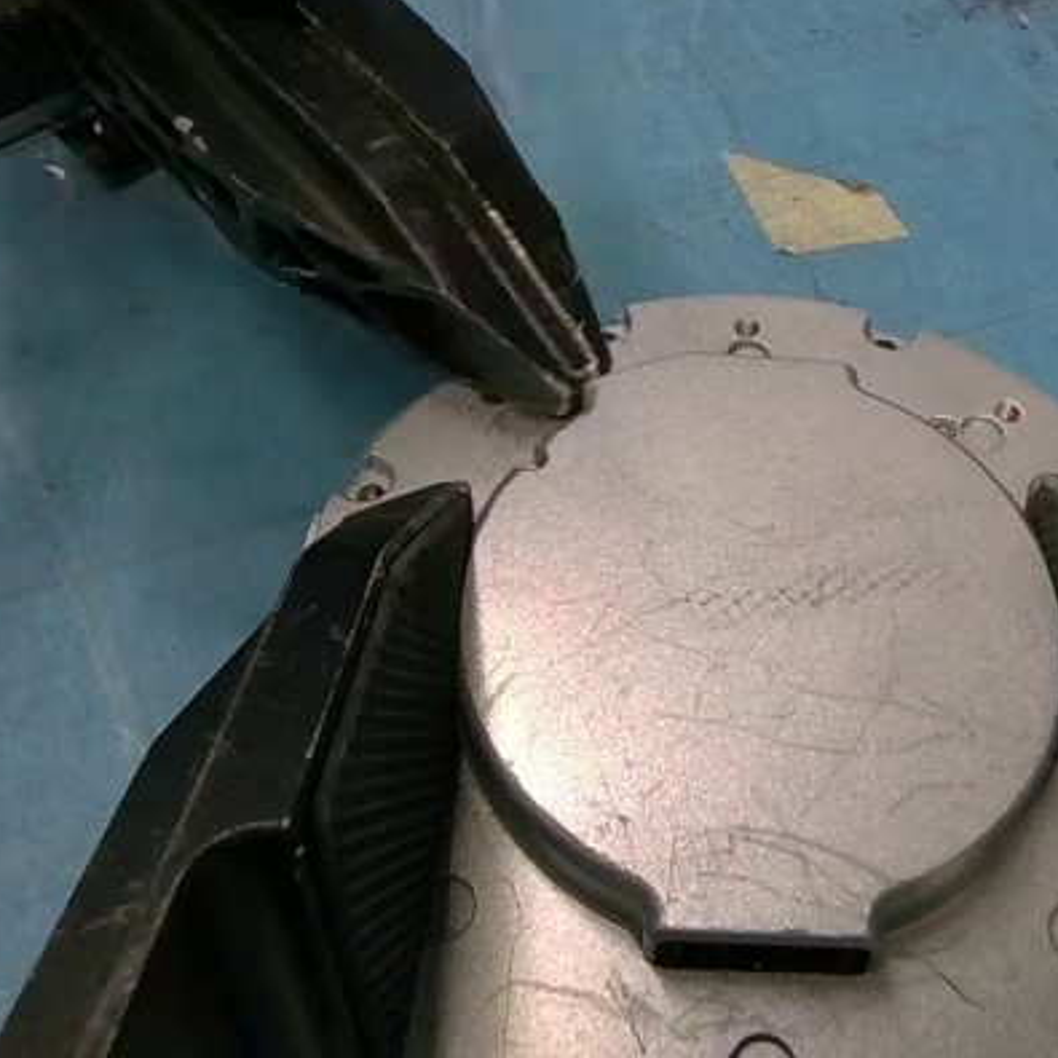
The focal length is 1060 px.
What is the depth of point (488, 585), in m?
0.10
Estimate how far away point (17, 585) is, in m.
0.15
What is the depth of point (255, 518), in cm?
15.3
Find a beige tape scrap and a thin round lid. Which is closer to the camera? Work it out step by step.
Beige tape scrap: pixel (818, 204), depth: about 19.5 cm
Thin round lid: pixel (764, 630), depth: about 9.2 cm
Compare the depths: 9.2 < 19.5
Closer to the camera: thin round lid
